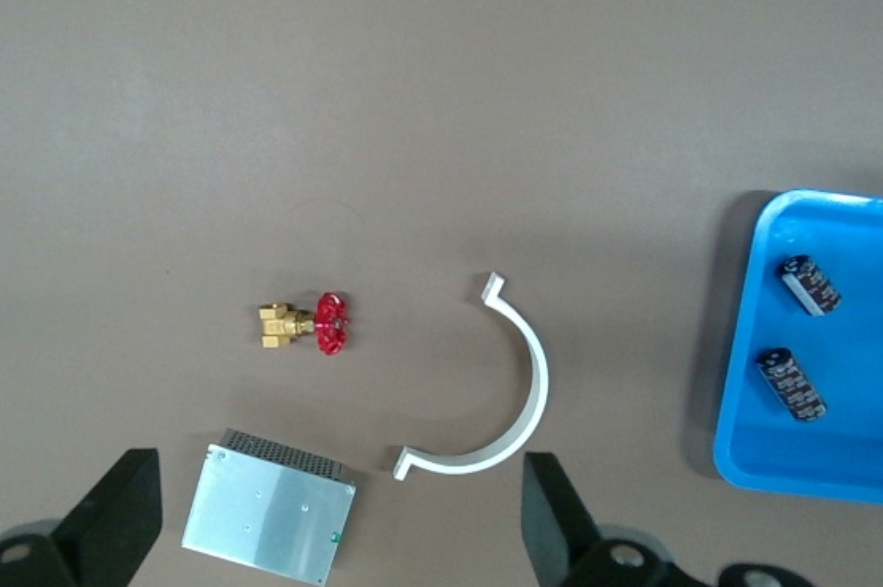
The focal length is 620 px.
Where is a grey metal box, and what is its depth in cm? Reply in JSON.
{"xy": [270, 506], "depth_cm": 52.1}
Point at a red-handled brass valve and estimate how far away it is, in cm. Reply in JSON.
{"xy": [285, 324], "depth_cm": 51.7}
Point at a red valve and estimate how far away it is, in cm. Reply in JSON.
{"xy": [331, 313], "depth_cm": 50.3}
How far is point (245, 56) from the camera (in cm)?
51.6
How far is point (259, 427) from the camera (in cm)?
55.3
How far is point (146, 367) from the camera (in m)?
0.55
